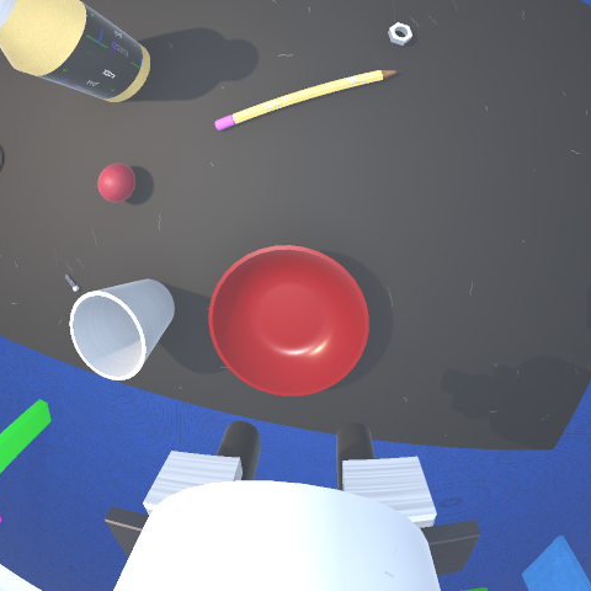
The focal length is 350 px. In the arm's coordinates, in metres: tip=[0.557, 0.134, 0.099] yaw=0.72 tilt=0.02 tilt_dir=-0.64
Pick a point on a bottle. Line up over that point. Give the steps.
Bottle: pixel (64, 44)
Going straight down, the gripper lands at: (310, 309)
Gap right in the picture: about -0.139 m
Gap up in the picture: about 0.194 m
Picture right, in the arm's axes = (cos(yaw), sin(yaw)) = (cos(0.72), sin(0.72)) = (0.752, 0.659)
Picture up, in the arm's axes = (-sin(yaw), cos(yaw)) = (-0.659, 0.752)
Move = gap right * picture right + gap up * picture up = -0.139 * (0.752, 0.659) + 0.194 * (-0.659, 0.752) = (-0.232, 0.054) m
New position = tip + move = (0.557, 0.134) + (-0.232, 0.054) = (0.325, 0.188) m
Length of the move = sqrt((-0.232)^2 + 0.054^2) = 0.238 m
Lined up before the move (within 0.02 m)? 0.238 >= 0.02, so no
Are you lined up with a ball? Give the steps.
Ball: pixel (116, 182)
Going straight down, the gripper lands at: (310, 309)
Gap right in the picture: about -0.145 m
Gap up in the picture: about 0.109 m
Picture right, in the arm's axes = (cos(yaw), sin(yaw)) = (cos(0.72), sin(0.72)) = (0.752, 0.659)
Picture up, in the arm's axes = (-sin(yaw), cos(yaw)) = (-0.659, 0.752)
Move = gap right * picture right + gap up * picture up = -0.145 * (0.752, 0.659) + 0.109 * (-0.659, 0.752) = (-0.181, -0.014) m
New position = tip + move = (0.557, 0.134) + (-0.181, -0.014) = (0.376, 0.120) m
Length of the move = sqrt((-0.181)^2 + (-0.014)^2) = 0.182 m
Lined up (within 0.02 m)? 0.182 >= 0.02, so no
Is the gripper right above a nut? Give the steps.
Nut: pixel (403, 30)
Going straight down, the gripper lands at: (310, 309)
Gap right in the picture: about 0.075 m
Gap up in the picture: about 0.228 m
Picture right, in the arm's axes = (cos(yaw), sin(yaw)) = (cos(0.72), sin(0.72)) = (0.752, 0.659)
Picture up, in the arm's axes = (-sin(yaw), cos(yaw)) = (-0.659, 0.752)
Move = gap right * picture right + gap up * picture up = 0.075 * (0.752, 0.659) + 0.228 * (-0.659, 0.752) = (-0.094, 0.221) m
New position = tip + move = (0.557, 0.134) + (-0.094, 0.221) = (0.463, 0.355) m
Length of the move = sqrt((-0.094)^2 + 0.221^2) = 0.240 m
Lined up (within 0.02 m)? 0.240 >= 0.02, so no
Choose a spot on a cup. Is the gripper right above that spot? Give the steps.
Cup: pixel (116, 330)
Going straight down, the gripper lands at: (310, 309)
Gap right in the picture: about -0.161 m
Gap up in the picture: about -0.009 m
Picture right, in the arm's axes = (cos(yaw), sin(yaw)) = (cos(0.72), sin(0.72)) = (0.752, 0.659)
Picture up, in the arm's axes = (-sin(yaw), cos(yaw)) = (-0.659, 0.752)
Move = gap right * picture right + gap up * picture up = -0.161 * (0.752, 0.659) + (-0.009) * (-0.659, 0.752) = (-0.115, -0.113) m
New position = tip + move = (0.557, 0.134) + (-0.115, -0.113) = (0.442, 0.021) m
Length of the move = sqrt((-0.115)^2 + (-0.113)^2) = 0.161 m
Lined up (within 0.02 m)? 0.161 >= 0.02, so no
